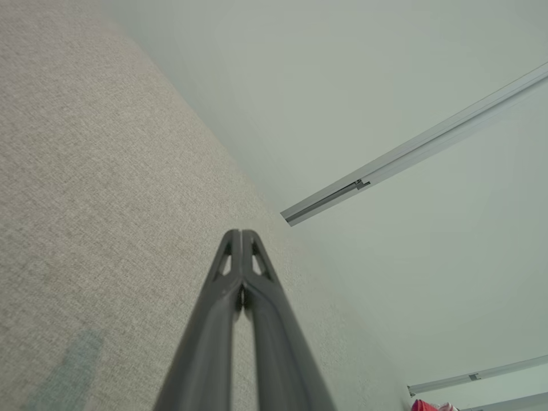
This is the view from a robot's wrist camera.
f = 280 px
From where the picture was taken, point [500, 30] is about 468mm away.
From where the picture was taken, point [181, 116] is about 334mm away.
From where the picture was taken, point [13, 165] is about 142mm away.
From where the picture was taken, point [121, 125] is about 231mm away.
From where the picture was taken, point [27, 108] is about 164mm away.
